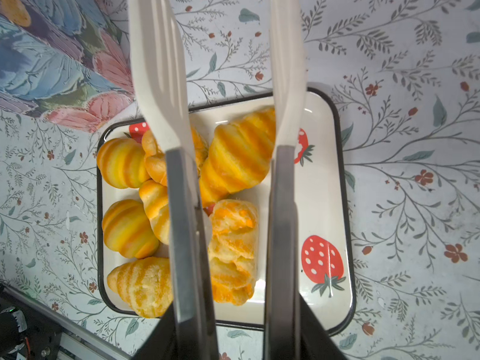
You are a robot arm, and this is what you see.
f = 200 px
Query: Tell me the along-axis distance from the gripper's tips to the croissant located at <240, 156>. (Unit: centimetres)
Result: approximately 14.5 centimeters
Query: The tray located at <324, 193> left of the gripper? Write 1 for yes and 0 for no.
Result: 0
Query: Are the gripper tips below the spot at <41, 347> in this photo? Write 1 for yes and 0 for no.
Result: 0
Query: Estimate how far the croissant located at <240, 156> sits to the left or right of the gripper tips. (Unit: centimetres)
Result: 0.4 centimeters to the right
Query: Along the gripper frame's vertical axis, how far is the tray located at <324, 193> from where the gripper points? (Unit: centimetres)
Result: 3.7 centimeters down
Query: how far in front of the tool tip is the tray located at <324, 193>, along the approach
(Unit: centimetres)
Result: approximately 14.0 centimeters
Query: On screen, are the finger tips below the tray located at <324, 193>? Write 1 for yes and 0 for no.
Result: 1
